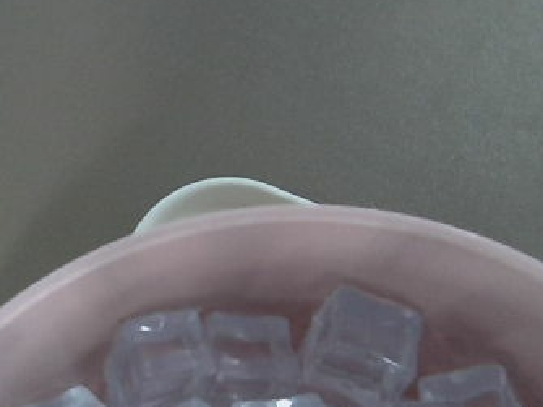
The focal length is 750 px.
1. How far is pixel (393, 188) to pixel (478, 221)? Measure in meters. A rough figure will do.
0.03 m
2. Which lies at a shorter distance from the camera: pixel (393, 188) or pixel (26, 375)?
pixel (26, 375)
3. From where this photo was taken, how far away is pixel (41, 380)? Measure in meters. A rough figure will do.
0.18 m
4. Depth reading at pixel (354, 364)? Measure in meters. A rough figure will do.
0.19 m
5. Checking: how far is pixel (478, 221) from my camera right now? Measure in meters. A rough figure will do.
0.26 m
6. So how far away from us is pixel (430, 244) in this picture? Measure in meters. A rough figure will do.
0.17 m
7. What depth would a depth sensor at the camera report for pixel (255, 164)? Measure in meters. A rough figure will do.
0.26 m
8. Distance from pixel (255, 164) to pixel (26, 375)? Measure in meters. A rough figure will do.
0.12 m
